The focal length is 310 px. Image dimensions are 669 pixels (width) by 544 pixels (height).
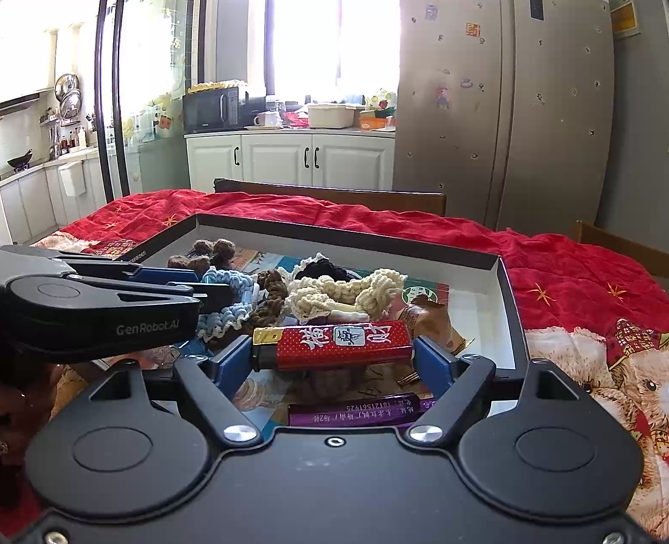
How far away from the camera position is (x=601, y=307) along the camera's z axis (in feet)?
0.753

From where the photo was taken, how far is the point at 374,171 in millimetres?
1548

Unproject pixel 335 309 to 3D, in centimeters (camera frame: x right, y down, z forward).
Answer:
(0.0, 2.1, 17.2)

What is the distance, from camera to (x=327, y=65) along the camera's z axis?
1.755 metres

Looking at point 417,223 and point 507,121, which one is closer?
point 417,223

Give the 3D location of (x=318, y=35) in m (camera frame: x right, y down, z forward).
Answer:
(-0.108, -1.550, 1.667)

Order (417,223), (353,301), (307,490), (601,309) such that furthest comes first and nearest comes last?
(417,223) > (601,309) > (353,301) > (307,490)

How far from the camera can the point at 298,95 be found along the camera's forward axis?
6.071 ft

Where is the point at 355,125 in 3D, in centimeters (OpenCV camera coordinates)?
(11.7, -82.5, 165.2)

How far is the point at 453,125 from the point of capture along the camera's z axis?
3.363ft

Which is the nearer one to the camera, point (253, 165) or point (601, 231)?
point (601, 231)

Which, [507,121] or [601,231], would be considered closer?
[601,231]

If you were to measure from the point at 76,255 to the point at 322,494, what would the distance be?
0.641 ft

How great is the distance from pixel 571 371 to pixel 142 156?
2.203m

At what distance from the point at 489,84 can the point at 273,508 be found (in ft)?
4.134

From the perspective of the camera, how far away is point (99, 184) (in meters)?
1.940

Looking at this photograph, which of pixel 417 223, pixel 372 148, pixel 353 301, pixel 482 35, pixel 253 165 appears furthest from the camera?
pixel 253 165

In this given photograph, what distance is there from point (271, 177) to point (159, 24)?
1450 millimetres

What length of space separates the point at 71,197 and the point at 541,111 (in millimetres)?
3476

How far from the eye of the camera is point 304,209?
0.418 m

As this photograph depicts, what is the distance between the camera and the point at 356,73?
172.5 cm

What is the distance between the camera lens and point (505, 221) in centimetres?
111.6

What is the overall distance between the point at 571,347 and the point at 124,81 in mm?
2233
